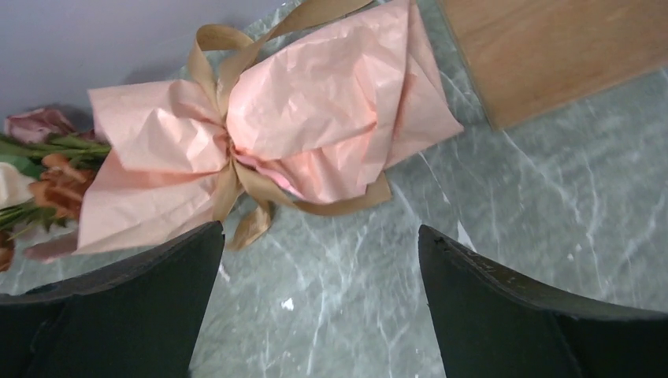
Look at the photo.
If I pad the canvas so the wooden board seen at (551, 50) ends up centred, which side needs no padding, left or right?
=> Left
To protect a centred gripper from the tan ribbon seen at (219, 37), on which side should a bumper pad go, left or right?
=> Left
